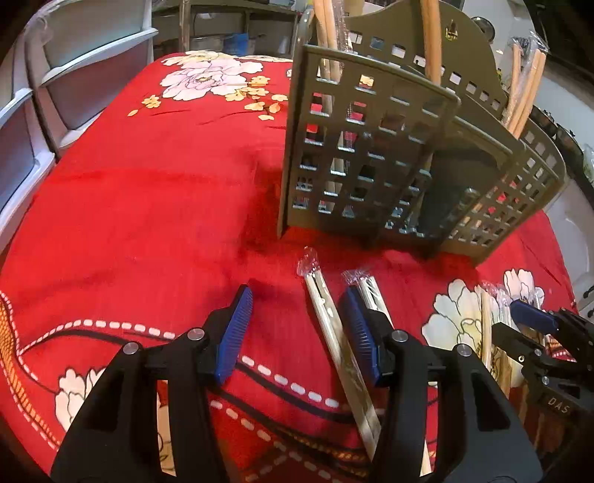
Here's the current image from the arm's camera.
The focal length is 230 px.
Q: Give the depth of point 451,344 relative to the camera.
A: 104 millimeters
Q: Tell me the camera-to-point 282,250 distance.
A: 130 millimeters
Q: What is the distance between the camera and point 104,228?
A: 116 millimeters
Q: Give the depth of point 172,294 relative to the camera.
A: 105 millimeters
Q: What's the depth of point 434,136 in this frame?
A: 77 millimeters
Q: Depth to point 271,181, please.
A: 160 millimeters
